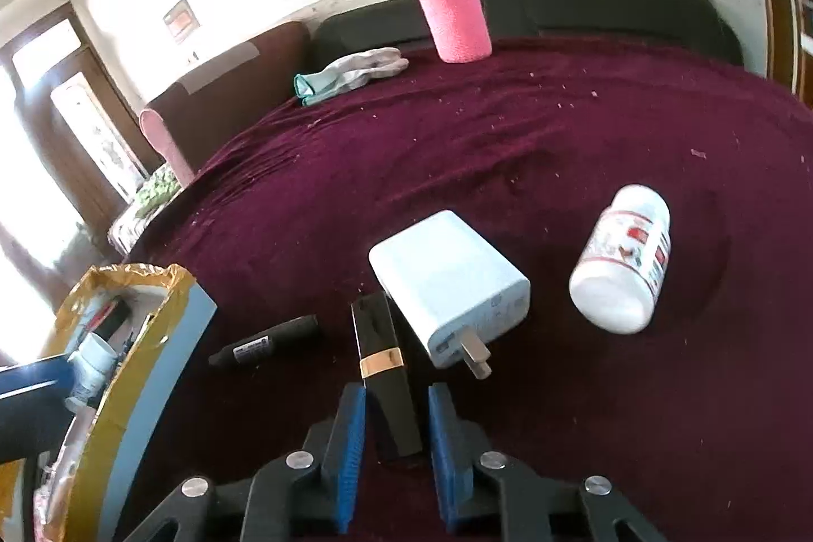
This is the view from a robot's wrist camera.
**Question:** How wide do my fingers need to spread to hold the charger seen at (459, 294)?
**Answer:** roughly 1.7 inches

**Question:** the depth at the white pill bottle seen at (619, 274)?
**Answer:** roughly 4.1 inches

